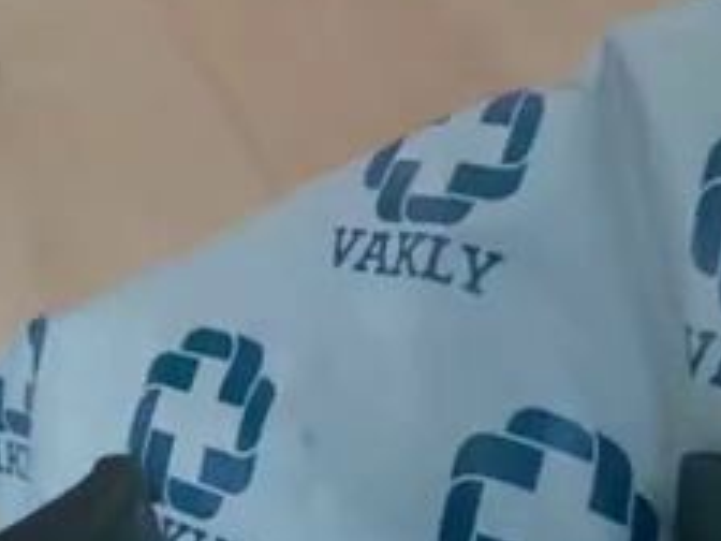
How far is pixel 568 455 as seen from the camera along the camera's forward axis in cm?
11.7

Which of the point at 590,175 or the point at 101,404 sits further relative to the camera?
the point at 101,404

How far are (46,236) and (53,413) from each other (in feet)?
0.168

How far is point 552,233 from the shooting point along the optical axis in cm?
12.6

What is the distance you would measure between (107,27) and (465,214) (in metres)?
0.113

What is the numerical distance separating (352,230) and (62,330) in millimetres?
58

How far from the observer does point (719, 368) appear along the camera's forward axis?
4.46 inches

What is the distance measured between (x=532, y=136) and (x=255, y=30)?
7.6 cm

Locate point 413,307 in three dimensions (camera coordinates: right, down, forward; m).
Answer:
(0.007, 0.005, 0.132)

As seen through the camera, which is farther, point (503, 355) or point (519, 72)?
point (519, 72)

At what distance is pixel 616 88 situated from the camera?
128mm

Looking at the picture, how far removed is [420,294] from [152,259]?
0.073m

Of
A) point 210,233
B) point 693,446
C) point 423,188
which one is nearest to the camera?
point 693,446

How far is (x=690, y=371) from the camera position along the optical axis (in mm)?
116

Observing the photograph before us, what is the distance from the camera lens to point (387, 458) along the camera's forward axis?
0.420 feet

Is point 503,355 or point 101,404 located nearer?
point 503,355

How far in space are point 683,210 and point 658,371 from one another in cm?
1.9

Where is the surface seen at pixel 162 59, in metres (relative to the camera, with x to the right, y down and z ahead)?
(-0.038, -0.041, 0.202)

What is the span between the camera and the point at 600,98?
0.129 m

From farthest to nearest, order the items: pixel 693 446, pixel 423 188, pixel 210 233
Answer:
1. pixel 210 233
2. pixel 423 188
3. pixel 693 446

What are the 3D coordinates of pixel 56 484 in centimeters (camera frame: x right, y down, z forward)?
(-4.9, 3.4, 16.4)

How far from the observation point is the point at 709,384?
0.114 metres

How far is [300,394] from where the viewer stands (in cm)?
13.7
